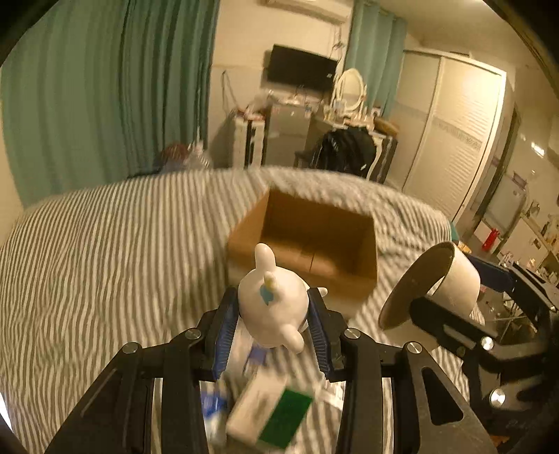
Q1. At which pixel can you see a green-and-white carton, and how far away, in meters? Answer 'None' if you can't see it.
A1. (273, 419), 0.18 m

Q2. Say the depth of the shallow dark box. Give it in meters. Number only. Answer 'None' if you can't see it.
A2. None

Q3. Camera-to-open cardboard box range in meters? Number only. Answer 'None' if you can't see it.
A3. 0.47

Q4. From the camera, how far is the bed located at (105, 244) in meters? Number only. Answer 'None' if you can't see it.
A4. 0.42

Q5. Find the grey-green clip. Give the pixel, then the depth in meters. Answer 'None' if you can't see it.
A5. None

